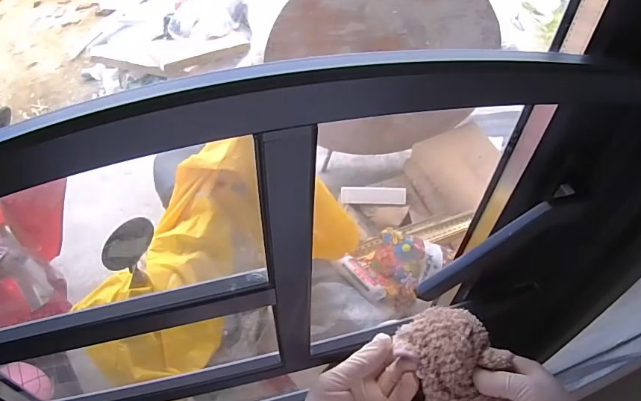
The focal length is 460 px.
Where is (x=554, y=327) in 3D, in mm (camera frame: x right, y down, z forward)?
(240, 127, 415)

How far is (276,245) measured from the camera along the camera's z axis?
22.3 cm

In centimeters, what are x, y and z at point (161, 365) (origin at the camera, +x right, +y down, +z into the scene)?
(-33.0, 31.9, 84.6)

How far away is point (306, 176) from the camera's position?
19.2 centimetres

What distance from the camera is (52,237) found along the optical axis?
1341mm

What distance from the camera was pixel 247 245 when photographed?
1.12 m

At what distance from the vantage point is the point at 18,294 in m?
1.16

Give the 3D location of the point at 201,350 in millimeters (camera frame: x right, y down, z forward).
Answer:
(-256, 306, 905)

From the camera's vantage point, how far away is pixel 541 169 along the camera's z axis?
27.8 centimetres

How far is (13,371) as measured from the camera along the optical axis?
1051 mm

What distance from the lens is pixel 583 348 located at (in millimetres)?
1075

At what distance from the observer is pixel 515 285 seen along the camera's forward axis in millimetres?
393
